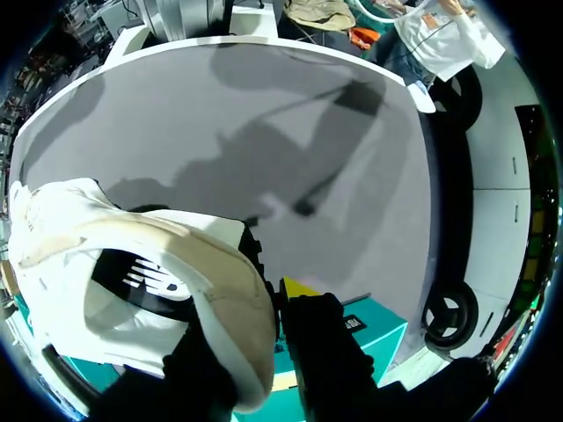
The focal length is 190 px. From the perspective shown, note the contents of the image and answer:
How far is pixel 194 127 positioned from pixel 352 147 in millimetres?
316

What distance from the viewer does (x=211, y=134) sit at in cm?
29.5

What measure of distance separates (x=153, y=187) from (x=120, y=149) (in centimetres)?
11.9

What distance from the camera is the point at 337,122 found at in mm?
349

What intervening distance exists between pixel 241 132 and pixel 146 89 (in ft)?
0.804

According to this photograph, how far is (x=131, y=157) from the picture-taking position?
0.857 ft

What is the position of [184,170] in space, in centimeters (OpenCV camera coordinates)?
(-15.6, -6.9, 28.8)

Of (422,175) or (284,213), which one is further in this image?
(422,175)

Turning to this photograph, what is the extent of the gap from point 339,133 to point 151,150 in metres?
0.369

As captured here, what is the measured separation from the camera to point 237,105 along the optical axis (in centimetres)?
30.3

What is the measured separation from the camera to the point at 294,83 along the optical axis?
0.326 meters

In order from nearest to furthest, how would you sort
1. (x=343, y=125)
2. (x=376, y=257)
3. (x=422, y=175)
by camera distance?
1. (x=343, y=125)
2. (x=376, y=257)
3. (x=422, y=175)

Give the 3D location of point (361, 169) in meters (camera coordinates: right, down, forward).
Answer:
(0.187, -0.089, 0.364)

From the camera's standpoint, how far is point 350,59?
36.1 cm

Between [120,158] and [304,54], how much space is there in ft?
1.545

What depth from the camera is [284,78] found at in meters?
0.321

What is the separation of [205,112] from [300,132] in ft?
0.601

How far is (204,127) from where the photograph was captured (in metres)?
0.292

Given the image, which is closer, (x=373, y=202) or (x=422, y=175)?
(x=373, y=202)

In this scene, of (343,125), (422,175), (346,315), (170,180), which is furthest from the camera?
(422,175)

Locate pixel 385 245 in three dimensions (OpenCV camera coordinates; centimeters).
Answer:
(26.7, 8.5, 38.8)

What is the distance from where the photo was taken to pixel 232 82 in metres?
0.298

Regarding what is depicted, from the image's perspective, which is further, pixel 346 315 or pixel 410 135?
pixel 410 135
